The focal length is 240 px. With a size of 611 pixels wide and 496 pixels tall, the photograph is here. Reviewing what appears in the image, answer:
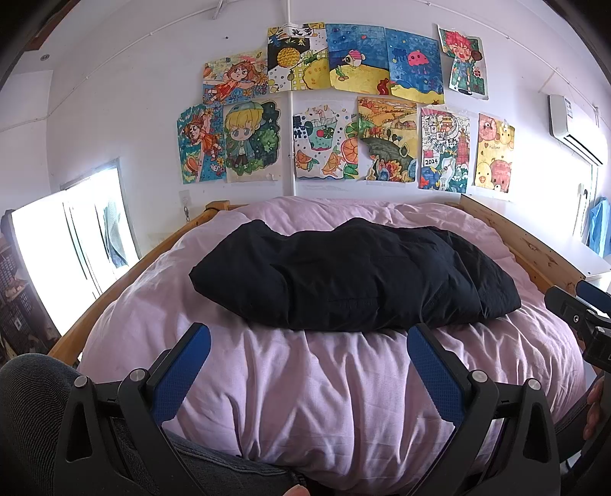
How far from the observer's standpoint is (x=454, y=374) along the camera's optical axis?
67 mm

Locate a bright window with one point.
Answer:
[68, 248]

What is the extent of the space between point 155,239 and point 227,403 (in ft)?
3.980

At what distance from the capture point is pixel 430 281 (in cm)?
28.2

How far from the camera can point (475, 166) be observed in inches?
33.22

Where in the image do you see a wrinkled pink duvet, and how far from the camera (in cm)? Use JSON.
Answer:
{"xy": [305, 381], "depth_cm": 24.1}

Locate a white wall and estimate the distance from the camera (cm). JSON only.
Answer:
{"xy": [133, 114], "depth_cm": 80.8}

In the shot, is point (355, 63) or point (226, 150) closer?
point (355, 63)

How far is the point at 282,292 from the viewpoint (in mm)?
279

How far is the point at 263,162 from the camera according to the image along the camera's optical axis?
92.3 cm

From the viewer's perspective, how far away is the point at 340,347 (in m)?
0.284

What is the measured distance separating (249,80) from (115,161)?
883 mm

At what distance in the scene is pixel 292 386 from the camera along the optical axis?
0.779ft

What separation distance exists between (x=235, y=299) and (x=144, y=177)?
3.716ft

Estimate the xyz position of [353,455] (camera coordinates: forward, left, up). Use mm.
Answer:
(187, -51, -219)

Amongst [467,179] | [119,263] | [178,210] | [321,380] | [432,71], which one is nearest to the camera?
[321,380]

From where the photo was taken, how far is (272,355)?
0.865ft

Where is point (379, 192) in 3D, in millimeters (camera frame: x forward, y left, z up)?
(955, -309, 273)

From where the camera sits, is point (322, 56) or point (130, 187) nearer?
point (322, 56)

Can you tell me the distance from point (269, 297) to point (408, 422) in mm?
227
